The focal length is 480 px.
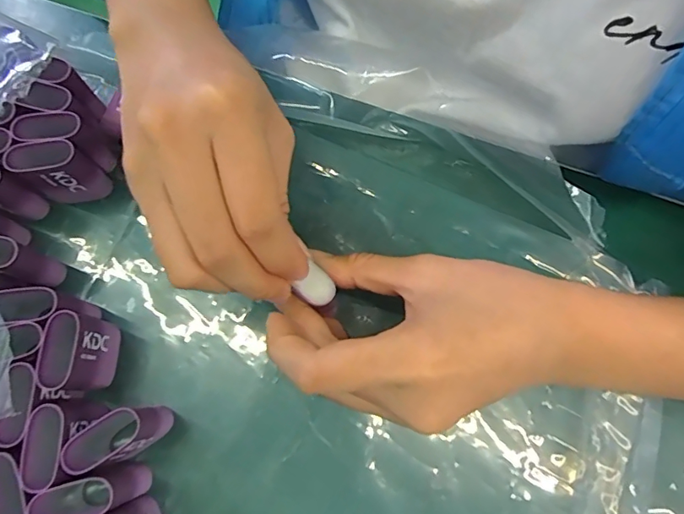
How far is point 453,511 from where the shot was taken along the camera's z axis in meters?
0.228

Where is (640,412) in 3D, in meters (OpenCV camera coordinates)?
(0.146, 0.076, 0.232)

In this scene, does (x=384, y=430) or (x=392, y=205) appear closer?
(x=384, y=430)

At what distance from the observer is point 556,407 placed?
0.780 feet

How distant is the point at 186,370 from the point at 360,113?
0.163m

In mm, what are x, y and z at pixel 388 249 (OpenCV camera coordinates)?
(27, -4, 283)

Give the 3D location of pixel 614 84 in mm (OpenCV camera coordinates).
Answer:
(108, -68, 190)

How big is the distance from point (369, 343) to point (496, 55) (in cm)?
14.3

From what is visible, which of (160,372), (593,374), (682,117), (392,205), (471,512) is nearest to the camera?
(682,117)

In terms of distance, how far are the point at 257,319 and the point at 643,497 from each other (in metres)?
0.203

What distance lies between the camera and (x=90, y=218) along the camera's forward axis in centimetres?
27.3

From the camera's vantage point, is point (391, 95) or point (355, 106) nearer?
point (355, 106)

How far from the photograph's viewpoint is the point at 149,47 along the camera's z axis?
202mm

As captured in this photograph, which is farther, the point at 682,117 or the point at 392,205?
the point at 392,205

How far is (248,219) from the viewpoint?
172mm

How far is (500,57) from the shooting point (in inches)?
8.50

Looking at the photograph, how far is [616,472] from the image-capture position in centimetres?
22.4

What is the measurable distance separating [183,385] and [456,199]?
0.182m

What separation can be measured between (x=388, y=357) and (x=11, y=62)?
250 mm

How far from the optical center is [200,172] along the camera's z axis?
0.168 meters

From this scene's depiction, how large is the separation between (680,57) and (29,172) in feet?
0.934

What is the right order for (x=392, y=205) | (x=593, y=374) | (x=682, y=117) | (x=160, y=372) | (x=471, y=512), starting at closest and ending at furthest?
(x=682, y=117), (x=593, y=374), (x=471, y=512), (x=160, y=372), (x=392, y=205)

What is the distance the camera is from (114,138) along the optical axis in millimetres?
278
